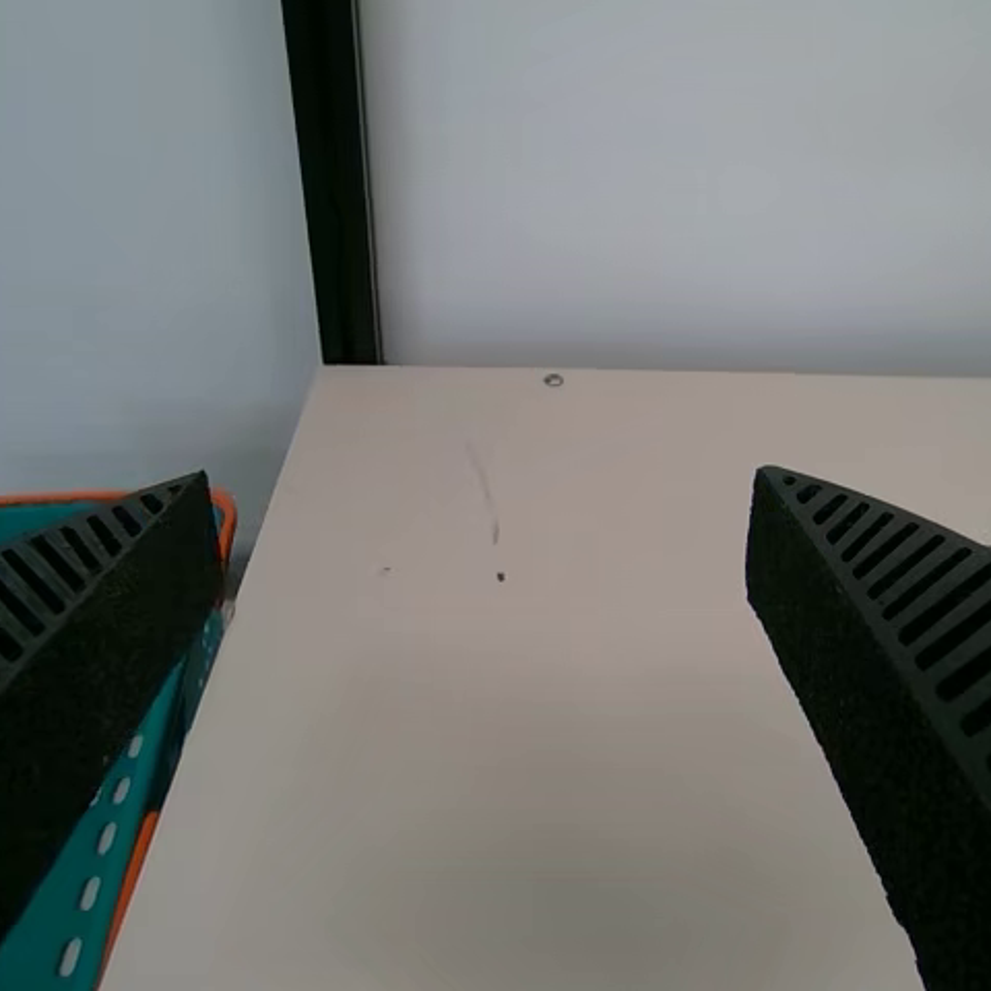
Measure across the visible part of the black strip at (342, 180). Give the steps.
Physical size ≈ 4.0 cm
Edges: (305, 185), (367, 178)
Size in pixels = sqrt((367 - 305)^2 + (185 - 178)^2) = 62 px
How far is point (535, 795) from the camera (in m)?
0.313
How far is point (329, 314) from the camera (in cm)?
56.7
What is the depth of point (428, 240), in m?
0.583
